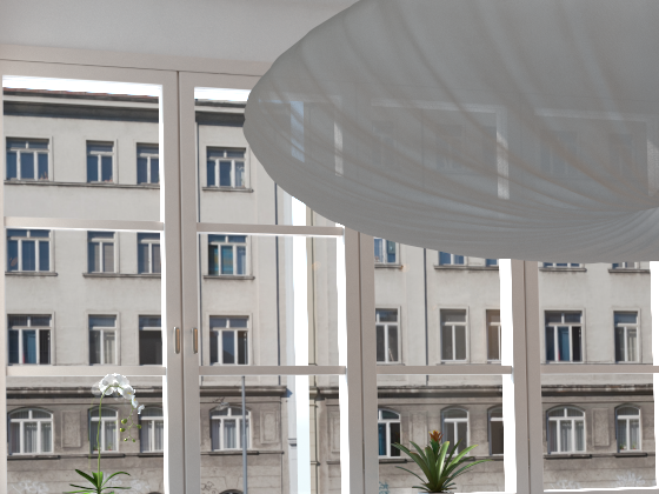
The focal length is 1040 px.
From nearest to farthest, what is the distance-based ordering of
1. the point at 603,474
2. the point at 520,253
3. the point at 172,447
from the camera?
the point at 520,253
the point at 172,447
the point at 603,474

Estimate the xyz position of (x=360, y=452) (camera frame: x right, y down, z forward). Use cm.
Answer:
(12, 77, 390)

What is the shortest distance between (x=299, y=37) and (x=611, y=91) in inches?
118

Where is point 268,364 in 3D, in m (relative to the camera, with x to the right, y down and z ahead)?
(-3.36, 6.47, 57.57)

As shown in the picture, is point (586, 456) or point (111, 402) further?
point (111, 402)

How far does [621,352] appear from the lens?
51.5 meters

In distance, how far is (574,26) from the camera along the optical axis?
1155 mm

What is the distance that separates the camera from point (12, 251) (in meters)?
59.5

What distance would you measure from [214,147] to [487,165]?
2324 inches

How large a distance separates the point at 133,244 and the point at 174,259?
186 ft

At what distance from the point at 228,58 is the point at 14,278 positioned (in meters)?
58.0

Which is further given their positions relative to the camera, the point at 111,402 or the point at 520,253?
the point at 111,402

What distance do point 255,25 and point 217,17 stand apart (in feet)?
0.49

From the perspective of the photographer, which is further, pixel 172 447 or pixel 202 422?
pixel 202 422

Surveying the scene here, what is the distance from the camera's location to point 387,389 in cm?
5400

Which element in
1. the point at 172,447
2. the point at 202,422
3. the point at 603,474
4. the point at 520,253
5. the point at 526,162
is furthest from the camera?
the point at 202,422

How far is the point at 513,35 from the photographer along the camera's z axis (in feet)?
3.89

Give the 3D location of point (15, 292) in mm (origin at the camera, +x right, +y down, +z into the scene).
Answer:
(-18027, 2529, 59137)

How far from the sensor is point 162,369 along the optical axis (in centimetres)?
374

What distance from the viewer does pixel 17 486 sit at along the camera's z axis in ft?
187

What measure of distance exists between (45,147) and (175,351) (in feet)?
193

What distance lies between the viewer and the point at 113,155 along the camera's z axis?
60093 millimetres

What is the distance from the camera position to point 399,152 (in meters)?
1.42
